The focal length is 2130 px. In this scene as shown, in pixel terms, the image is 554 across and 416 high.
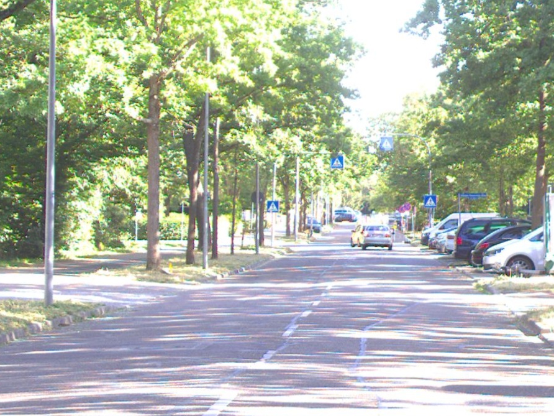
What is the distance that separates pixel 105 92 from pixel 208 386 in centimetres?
3909

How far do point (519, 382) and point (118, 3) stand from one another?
128 ft

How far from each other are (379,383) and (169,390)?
2151mm

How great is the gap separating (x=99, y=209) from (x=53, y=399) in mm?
60844

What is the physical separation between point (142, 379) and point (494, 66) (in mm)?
48445

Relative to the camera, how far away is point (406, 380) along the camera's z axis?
2050 centimetres

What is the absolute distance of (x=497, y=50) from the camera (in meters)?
64.7

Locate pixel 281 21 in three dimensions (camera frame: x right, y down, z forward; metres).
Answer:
(0.13, -5.06, 58.39)

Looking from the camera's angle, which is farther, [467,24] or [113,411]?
[467,24]

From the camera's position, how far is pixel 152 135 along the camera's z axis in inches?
2902

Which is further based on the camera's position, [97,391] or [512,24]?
[512,24]

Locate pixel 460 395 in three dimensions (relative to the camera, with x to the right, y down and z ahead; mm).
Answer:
(1641, 1662, 18993)

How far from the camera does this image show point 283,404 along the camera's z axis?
17585 millimetres

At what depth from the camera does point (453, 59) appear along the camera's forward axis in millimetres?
65724

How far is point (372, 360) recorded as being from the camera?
23.8 m

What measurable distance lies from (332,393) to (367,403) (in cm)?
115

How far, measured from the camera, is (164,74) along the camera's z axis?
6866 cm

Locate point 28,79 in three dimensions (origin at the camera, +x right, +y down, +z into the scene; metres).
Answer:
(-7.43, -3.80, 64.04)

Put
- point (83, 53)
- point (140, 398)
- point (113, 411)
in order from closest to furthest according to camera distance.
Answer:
point (113, 411) → point (140, 398) → point (83, 53)

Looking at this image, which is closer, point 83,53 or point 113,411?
point 113,411

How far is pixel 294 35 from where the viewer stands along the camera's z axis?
60810 mm

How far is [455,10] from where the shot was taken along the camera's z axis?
6341 cm

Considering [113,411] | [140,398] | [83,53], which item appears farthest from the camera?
[83,53]
